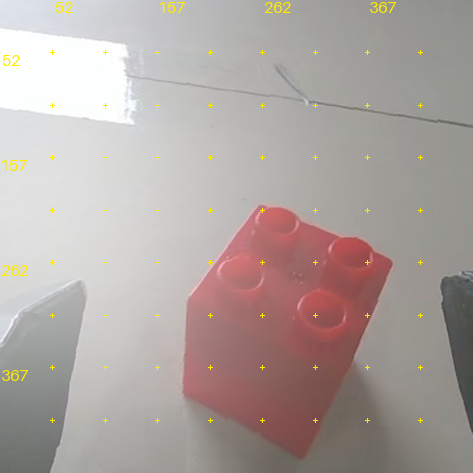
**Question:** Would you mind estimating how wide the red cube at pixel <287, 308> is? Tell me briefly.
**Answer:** The width across the red cube at pixel <287, 308> works out to 34 mm.

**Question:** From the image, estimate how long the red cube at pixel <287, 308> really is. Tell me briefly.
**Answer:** Taking its longest dimension, the red cube at pixel <287, 308> measures about 49 mm.

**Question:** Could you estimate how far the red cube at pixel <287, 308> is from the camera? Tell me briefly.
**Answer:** The distance between the lens and the red cube at pixel <287, 308> is 104 mm.

